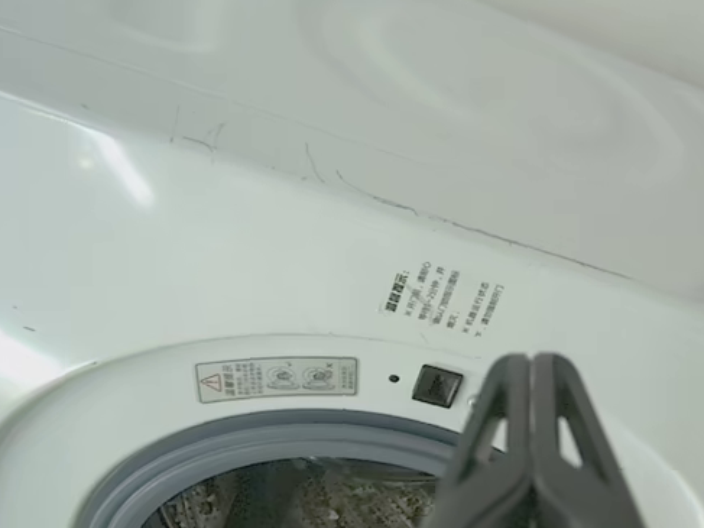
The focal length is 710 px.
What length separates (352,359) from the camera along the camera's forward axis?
37.0 centimetres

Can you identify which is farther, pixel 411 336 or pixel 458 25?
pixel 458 25

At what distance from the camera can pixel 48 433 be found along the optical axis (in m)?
0.420

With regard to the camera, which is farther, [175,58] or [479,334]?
[175,58]

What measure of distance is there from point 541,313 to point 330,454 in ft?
0.517

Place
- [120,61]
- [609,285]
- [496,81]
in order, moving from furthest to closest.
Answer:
[496,81], [120,61], [609,285]

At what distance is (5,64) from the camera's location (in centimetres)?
32.3

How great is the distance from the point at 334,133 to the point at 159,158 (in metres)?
0.079

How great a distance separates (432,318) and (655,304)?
0.335 ft

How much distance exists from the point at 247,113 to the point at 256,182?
0.159ft

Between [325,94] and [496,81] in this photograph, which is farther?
[496,81]

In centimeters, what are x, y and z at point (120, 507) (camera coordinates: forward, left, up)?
(44.8, 13.4, -14.3)

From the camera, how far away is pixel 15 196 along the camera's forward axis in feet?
1.078

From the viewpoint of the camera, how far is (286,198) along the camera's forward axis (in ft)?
1.010

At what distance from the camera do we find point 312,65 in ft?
1.381

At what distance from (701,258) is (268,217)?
214 millimetres

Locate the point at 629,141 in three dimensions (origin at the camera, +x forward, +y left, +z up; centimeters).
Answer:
(48.6, -19.4, 8.9)

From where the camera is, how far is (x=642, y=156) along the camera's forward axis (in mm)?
464

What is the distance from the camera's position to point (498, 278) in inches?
12.20

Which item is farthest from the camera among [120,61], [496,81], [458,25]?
[458,25]

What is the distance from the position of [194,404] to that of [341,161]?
0.529 feet

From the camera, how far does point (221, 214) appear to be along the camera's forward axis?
31.7 centimetres

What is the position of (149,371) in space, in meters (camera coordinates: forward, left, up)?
(0.390, 0.100, -0.055)
